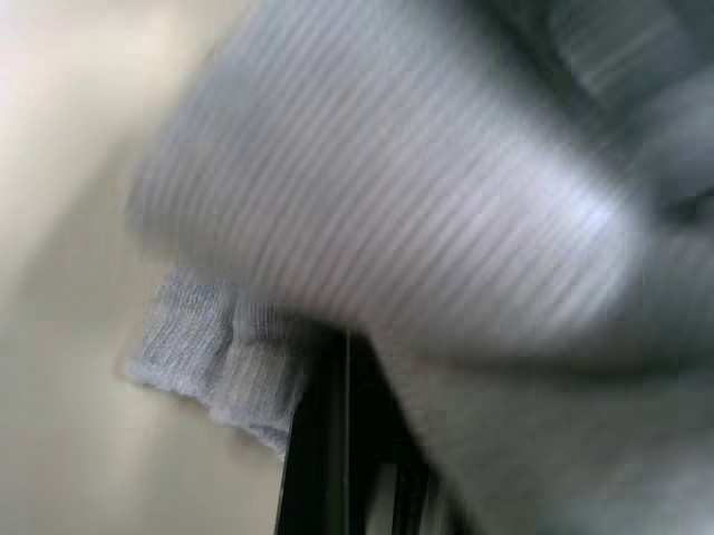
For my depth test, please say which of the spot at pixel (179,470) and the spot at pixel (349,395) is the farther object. the spot at pixel (179,470)
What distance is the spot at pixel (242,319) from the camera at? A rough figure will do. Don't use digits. three inches
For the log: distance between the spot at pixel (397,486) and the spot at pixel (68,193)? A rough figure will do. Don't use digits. four inches
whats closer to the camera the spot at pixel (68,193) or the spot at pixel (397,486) the spot at pixel (397,486)
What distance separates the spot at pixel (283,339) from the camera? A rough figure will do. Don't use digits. three inches
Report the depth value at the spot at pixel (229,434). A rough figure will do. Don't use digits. three inches
